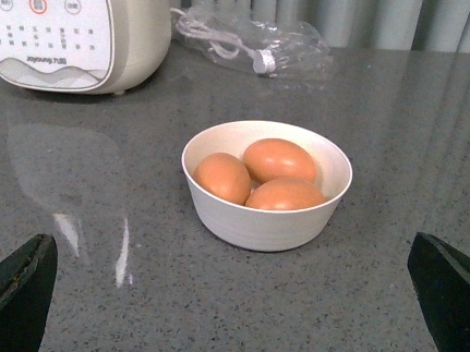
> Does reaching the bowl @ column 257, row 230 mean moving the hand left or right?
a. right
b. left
a
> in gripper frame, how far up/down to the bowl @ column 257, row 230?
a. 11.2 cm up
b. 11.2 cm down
b
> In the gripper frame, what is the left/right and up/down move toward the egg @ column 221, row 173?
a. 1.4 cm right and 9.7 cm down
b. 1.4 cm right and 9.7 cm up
a
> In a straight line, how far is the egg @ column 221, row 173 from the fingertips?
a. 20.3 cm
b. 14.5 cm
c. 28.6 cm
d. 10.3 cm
a
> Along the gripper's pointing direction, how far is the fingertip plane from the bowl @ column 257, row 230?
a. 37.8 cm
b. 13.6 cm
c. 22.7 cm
b
